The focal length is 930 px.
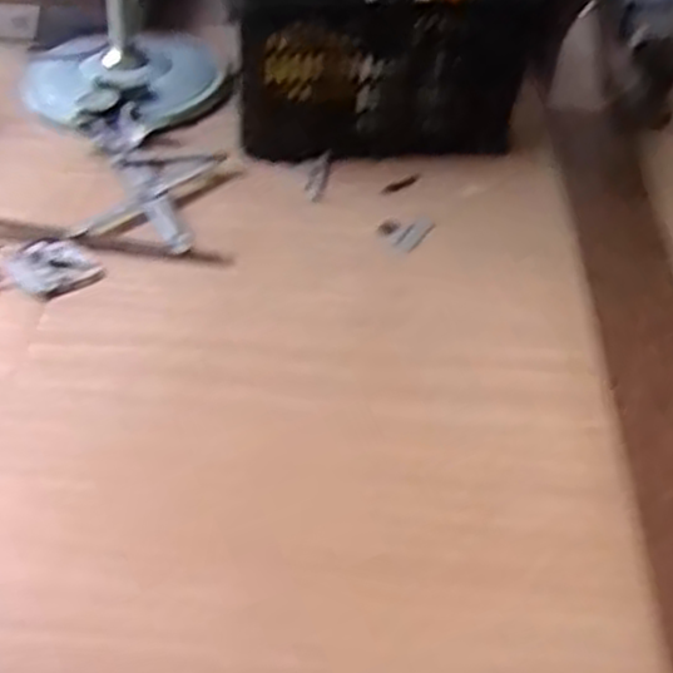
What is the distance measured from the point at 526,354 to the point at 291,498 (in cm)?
39.7

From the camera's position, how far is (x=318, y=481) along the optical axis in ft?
3.73

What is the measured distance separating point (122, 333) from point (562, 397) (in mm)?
595

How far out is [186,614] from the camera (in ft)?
3.16

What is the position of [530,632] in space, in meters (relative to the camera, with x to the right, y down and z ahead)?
(0.201, 0.306, 0.964)

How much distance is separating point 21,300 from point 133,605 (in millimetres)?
537

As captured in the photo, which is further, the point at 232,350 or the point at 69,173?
the point at 69,173

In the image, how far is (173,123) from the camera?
5.554 feet

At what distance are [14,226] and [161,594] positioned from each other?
0.71 metres

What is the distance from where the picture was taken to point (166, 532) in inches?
41.28

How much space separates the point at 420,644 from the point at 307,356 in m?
0.47

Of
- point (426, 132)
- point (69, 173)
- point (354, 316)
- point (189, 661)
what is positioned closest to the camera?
point (189, 661)

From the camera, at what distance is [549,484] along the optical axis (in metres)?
1.12

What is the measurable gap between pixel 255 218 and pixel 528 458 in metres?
0.60

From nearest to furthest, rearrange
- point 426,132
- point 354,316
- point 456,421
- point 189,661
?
point 189,661 < point 456,421 < point 354,316 < point 426,132

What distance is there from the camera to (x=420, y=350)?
1.31m

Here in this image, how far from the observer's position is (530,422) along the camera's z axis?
1.21m

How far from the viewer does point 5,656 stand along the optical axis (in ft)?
2.96

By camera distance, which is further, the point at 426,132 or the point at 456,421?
the point at 426,132

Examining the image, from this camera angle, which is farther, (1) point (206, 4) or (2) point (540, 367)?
(1) point (206, 4)

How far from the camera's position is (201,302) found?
4.450 ft

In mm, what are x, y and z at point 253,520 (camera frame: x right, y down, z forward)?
(-97, 217, 1080)

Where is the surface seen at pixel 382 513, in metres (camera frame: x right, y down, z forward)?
(0.055, 0.210, 1.102)
